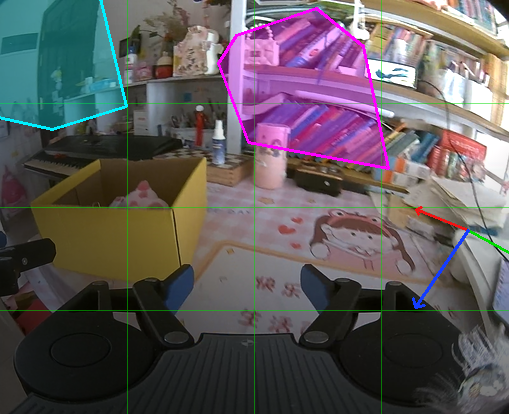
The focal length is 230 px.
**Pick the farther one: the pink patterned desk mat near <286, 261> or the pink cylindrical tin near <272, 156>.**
The pink cylindrical tin, I'd say.

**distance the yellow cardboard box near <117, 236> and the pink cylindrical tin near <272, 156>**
It's about 416 mm.

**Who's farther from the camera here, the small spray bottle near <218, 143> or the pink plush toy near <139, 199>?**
The small spray bottle, it's more distant.

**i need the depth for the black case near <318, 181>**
The depth is 593 mm.

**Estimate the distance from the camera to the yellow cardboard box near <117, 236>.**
Approximately 252 mm.

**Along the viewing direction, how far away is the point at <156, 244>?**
Around 257 mm.

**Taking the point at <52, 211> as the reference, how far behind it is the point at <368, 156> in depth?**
The gap is 408 mm.

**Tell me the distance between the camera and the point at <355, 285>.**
84 mm or so.

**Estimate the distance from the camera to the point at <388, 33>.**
It's 459 mm away.

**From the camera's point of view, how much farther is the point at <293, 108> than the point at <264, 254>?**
Around 319 mm deeper.

